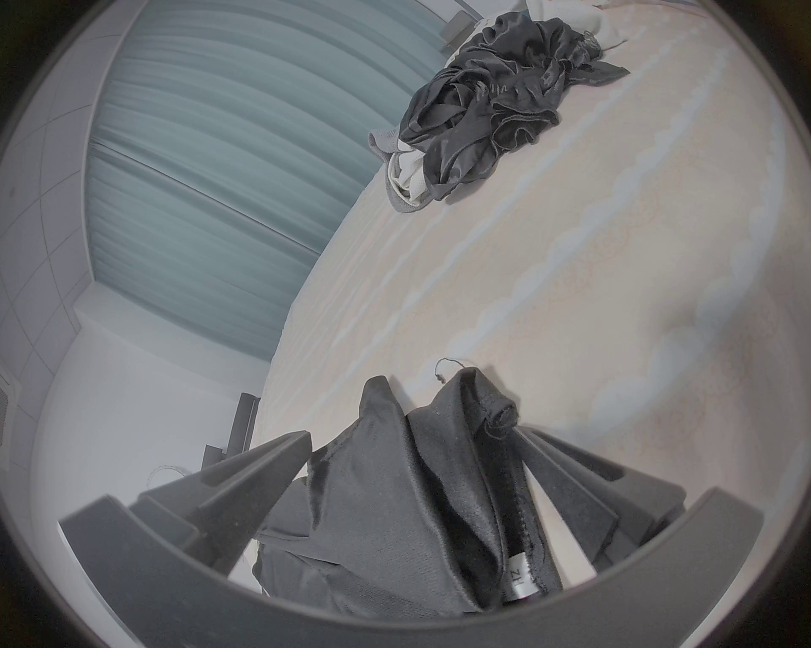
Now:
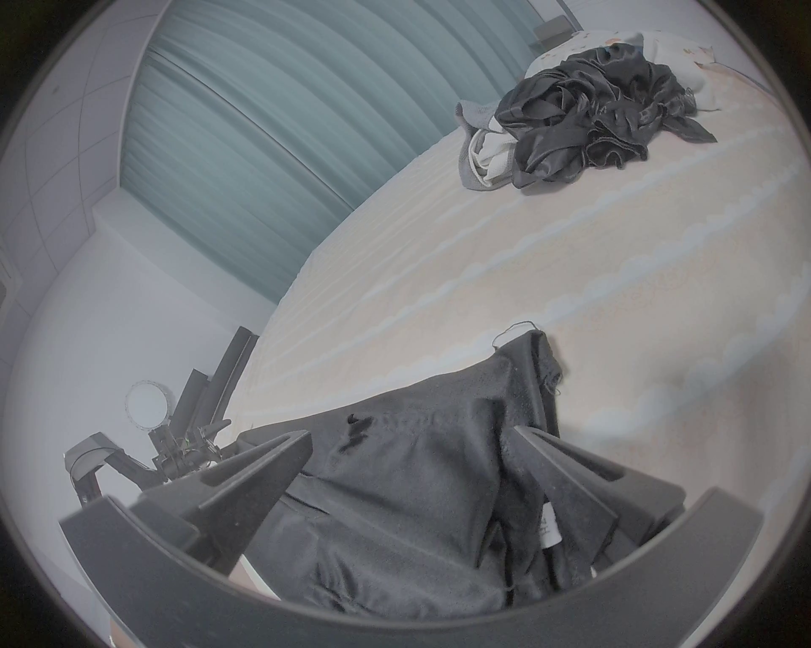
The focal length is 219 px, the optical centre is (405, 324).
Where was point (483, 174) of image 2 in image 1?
[408, 195]
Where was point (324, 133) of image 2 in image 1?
[273, 189]
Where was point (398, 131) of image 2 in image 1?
[341, 170]
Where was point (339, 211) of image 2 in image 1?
[309, 260]
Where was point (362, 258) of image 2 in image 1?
[328, 304]
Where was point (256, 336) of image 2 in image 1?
[258, 399]
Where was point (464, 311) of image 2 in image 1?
[409, 342]
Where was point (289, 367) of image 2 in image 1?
[286, 426]
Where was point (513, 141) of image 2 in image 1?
[422, 155]
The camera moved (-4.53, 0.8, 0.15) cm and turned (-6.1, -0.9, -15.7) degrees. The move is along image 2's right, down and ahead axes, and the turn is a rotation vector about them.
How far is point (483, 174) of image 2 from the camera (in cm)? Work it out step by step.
In image 1: (408, 195)
Lens distortion: too large to triangulate
Depth by eye ≈ 25.0 cm
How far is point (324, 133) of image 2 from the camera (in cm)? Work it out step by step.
In image 1: (273, 189)
Lens distortion: too large to triangulate
Depth by eye ≈ 104.6 cm
